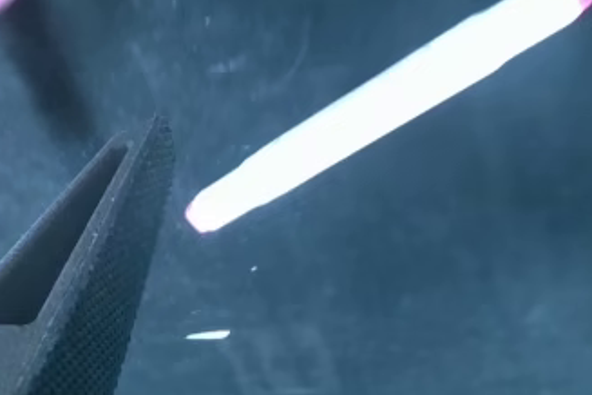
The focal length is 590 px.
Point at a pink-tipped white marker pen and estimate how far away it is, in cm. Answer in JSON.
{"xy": [500, 31], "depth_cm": 17.3}
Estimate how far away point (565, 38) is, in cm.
17.6
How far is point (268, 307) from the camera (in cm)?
25.6
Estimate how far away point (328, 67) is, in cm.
19.1
